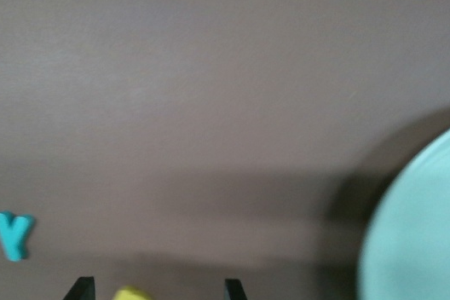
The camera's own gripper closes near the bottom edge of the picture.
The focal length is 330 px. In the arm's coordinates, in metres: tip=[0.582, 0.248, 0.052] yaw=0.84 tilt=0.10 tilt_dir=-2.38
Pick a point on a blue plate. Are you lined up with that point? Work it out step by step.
Blue plate: at (406, 258)
Where the gripper would land: (174, 254)
Error right in the picture ≈ 0.145 m
Error up in the picture ≈ 0.002 m
Picture right, in the arm's axes = (cos(yaw), sin(yaw)) = (cos(0.84), sin(0.84)) = (0.667, 0.745)
Picture up, in the arm's axes = (-sin(yaw), cos(yaw)) = (-0.745, 0.667)
Move = error right × picture right + error up × picture up = 0.145 × (0.667, 0.745) + 0.002 × (-0.745, 0.667) = (0.095, 0.109) m
Target = tip + move = (0.582, 0.248) + (0.095, 0.109) = (0.677, 0.357) m
Distance to move = √(0.095² + 0.109²) = 0.145 m
Lined up (within 0.02 m)? 0.145 ≥ 0.02, so no
